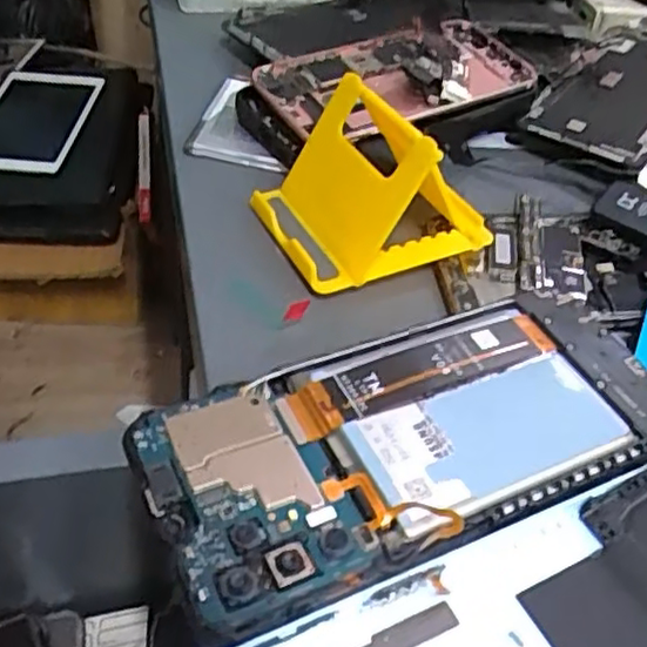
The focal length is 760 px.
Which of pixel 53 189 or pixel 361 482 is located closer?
pixel 361 482

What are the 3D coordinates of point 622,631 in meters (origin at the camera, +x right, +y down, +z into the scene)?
(0.074, 0.076, 0.189)

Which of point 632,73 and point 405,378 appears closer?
point 405,378

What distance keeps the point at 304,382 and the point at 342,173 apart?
0.107 metres

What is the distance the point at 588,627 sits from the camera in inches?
7.46

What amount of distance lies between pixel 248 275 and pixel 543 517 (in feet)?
0.484

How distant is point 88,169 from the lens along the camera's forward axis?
119.4 centimetres

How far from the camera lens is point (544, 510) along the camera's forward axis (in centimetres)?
20.8

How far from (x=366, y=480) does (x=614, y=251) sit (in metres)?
0.177

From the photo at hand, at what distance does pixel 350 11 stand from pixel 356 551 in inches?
14.16

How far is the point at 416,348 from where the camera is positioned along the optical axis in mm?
241

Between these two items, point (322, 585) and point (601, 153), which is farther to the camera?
point (601, 153)

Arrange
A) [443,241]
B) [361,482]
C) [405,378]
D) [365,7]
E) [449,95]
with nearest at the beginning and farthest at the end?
[361,482] < [405,378] < [443,241] < [449,95] < [365,7]

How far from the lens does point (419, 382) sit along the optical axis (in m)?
0.231

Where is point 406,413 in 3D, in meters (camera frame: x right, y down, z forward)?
(0.024, 0.026, 0.223)

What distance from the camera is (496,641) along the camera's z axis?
18.6 cm

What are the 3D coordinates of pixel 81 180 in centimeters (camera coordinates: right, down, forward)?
(-36.8, -21.9, 117.4)

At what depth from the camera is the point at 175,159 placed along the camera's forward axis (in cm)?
35.5

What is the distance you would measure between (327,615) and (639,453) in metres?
0.105

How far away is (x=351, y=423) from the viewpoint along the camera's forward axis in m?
0.219

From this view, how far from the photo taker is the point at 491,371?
0.784 ft

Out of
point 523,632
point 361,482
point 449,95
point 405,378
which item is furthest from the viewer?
point 449,95
